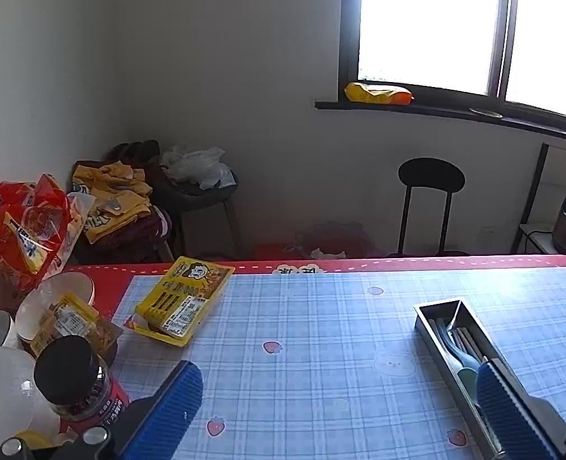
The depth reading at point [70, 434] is 330 mm.
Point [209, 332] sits 551 mm from the camera.
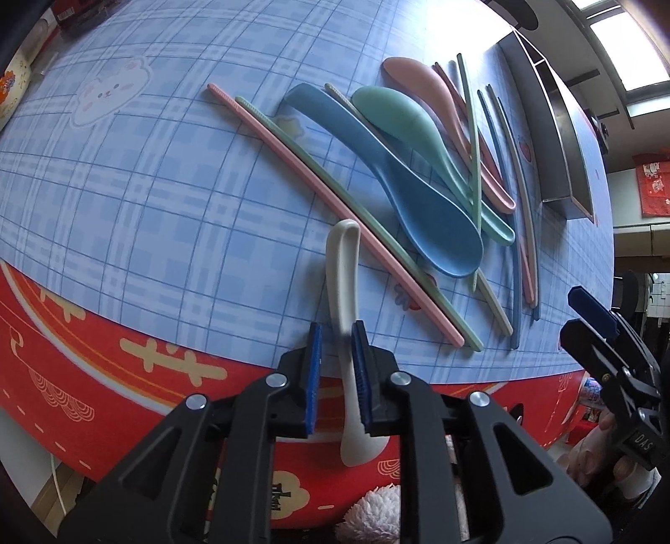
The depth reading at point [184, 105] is 107 mm.
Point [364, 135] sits 117 mm from the camera.
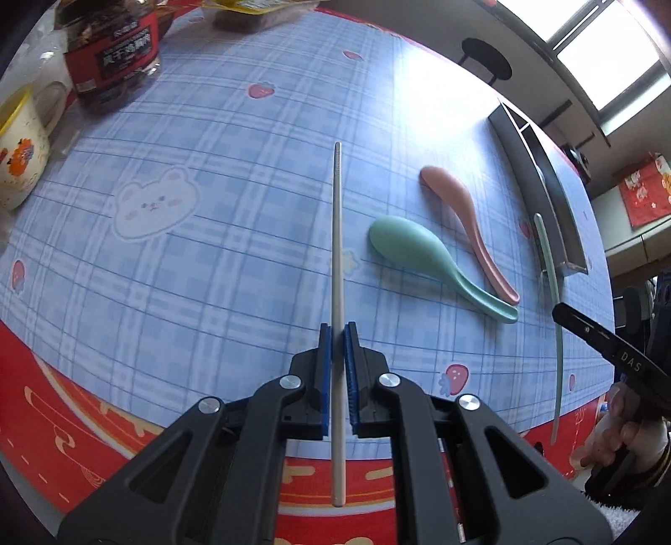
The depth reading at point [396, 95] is 246 mm.
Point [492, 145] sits 287 mm from the camera.
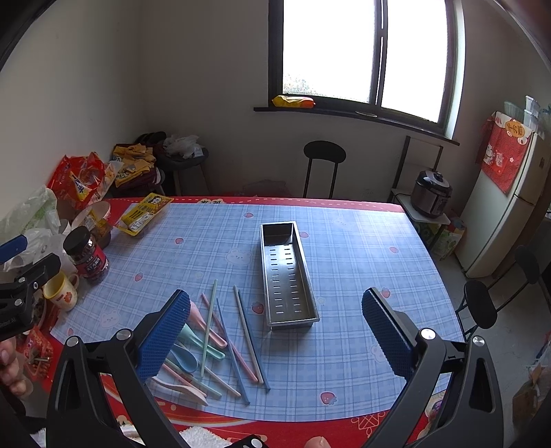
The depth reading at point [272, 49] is 945 mm.
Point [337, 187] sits 1489 mm from the camera.
